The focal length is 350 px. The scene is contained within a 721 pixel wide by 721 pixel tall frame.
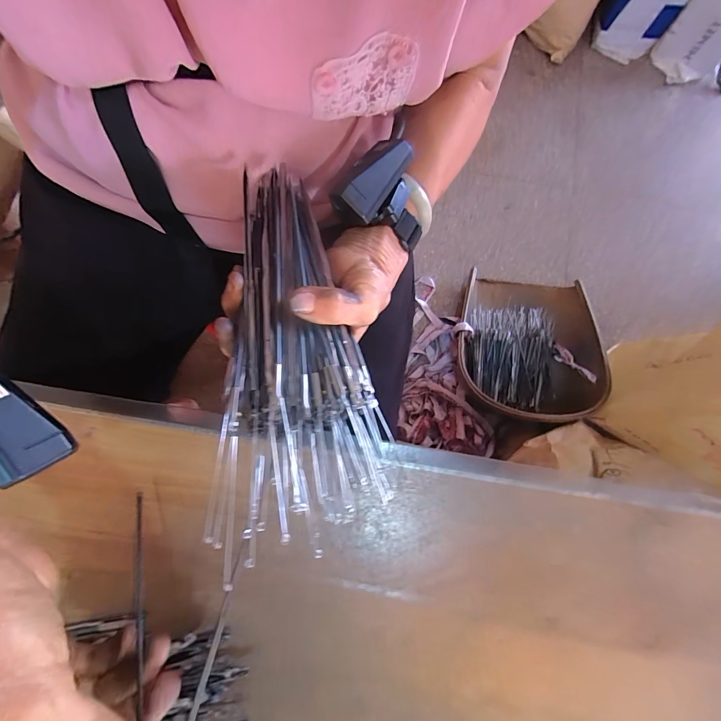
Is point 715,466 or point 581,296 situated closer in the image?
point 715,466

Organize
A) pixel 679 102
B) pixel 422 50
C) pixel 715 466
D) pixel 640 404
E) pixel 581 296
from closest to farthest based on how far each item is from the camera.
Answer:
pixel 422 50 < pixel 715 466 < pixel 640 404 < pixel 581 296 < pixel 679 102

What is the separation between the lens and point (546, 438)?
2.329 feet

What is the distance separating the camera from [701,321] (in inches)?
33.78

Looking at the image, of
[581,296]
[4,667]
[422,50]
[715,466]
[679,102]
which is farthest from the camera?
[679,102]

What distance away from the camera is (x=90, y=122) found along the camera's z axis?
25.8cm

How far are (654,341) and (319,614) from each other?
2.953 feet

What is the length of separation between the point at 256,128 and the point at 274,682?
389mm

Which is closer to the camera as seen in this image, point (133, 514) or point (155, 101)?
point (155, 101)

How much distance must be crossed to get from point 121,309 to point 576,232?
3.460 feet

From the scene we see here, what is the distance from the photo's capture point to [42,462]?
0.17m

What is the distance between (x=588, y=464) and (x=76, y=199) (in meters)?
0.83

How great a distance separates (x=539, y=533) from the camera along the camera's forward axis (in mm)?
259

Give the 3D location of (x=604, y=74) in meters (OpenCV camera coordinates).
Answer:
(0.704, -0.825, 1.014)

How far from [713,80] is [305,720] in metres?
1.66

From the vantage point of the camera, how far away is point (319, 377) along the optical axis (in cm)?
22.3

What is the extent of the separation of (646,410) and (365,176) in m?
0.72

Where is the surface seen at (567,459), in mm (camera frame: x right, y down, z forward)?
(386, 185, 654)

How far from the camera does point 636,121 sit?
3.314 ft

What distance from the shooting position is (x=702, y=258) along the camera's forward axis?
96.9cm

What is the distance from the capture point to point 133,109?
241 mm

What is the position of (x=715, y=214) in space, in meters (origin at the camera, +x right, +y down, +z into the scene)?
(1.024, -0.420, 1.012)

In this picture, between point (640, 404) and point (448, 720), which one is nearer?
point (448, 720)
